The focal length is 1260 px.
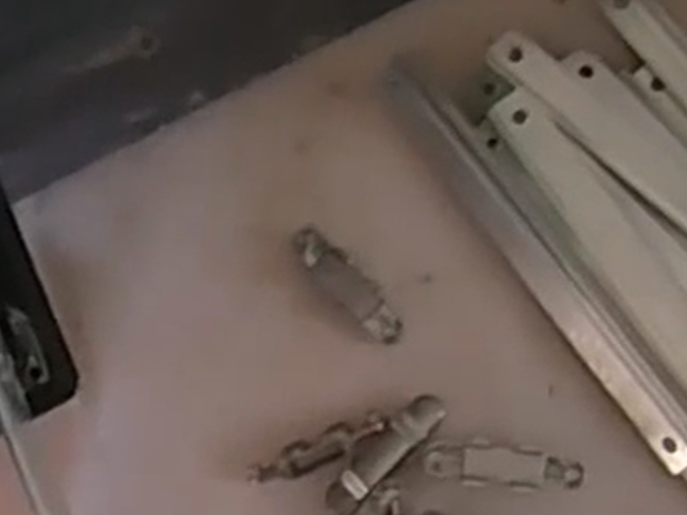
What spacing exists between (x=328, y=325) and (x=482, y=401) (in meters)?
0.071

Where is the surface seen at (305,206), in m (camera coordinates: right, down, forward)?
(-0.016, -0.022, 0.528)

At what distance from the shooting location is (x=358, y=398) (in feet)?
1.671

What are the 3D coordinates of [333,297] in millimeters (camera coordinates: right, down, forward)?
(-4, 17, 520)

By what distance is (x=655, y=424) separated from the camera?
1.563 ft

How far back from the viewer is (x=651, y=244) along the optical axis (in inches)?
19.32

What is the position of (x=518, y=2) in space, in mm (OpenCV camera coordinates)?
(73, -106, 523)

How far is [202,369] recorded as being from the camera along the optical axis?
1.716 feet

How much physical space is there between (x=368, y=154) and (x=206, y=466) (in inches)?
5.72

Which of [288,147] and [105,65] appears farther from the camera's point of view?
[288,147]

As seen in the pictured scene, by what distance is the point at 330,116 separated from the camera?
1.749 ft

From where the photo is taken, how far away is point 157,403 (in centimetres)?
52.3

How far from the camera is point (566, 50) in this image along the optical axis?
51.3 cm

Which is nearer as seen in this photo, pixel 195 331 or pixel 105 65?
pixel 105 65

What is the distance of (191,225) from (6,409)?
0.486ft

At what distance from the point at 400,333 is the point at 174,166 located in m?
0.125

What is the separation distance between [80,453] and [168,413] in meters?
0.040

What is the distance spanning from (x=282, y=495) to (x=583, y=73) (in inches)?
8.25

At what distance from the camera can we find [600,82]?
0.508 metres

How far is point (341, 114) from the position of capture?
1.744 ft
